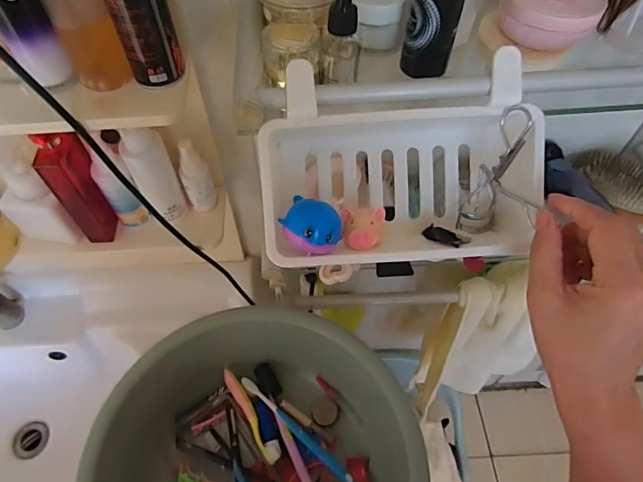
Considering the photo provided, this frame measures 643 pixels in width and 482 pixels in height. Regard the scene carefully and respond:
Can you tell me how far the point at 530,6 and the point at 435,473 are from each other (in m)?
1.069

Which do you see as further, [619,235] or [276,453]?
[276,453]

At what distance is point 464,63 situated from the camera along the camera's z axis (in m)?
0.409

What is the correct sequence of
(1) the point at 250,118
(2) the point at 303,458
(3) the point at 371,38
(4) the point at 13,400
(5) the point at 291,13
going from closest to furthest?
(1) the point at 250,118 → (5) the point at 291,13 → (3) the point at 371,38 → (2) the point at 303,458 → (4) the point at 13,400

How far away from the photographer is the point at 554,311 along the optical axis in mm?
300

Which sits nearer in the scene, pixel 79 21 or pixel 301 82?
pixel 301 82

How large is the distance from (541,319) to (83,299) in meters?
0.727

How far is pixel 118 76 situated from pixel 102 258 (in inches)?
17.89

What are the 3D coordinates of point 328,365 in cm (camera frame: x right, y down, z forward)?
(0.8, 16.9, 62.0)

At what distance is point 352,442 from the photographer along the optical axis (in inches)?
23.34

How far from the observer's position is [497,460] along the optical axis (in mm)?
1393

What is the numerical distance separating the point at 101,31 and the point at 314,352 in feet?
1.485

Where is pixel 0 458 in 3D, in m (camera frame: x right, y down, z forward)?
(-0.555, 0.377, 0.757)

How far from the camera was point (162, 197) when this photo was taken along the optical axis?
0.512m

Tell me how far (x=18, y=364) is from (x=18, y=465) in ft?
0.566

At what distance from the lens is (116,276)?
2.561ft

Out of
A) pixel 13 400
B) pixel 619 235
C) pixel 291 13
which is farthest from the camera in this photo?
pixel 13 400

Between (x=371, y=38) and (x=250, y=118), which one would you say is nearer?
(x=250, y=118)

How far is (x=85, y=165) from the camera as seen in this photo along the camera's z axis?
469mm

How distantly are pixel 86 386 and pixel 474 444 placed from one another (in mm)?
1159

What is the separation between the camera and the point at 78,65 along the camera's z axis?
0.370 metres

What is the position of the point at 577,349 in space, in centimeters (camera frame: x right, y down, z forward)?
(15.5, 6.7, 29.0)

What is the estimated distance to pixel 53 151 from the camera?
17.17 inches
